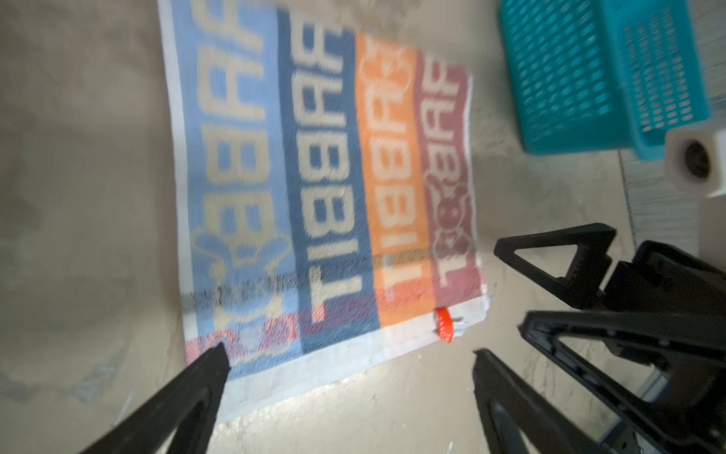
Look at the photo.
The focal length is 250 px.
I'm trying to figure out the layout here. Is the empty teal basket at x=589, y=78 on the left or the right of the red tag at x=443, y=324 in the photo? Format: JSON

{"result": "right"}

If the gripper has to reach the empty teal basket at x=589, y=78, which way should it move vertically in the image, up or down? Format: JSON

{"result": "up"}

The red tag at x=443, y=324 doesn't move. Which direction in the frame, up or down, does the empty teal basket at x=589, y=78 have to travel to reach it? Format: JSON

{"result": "down"}

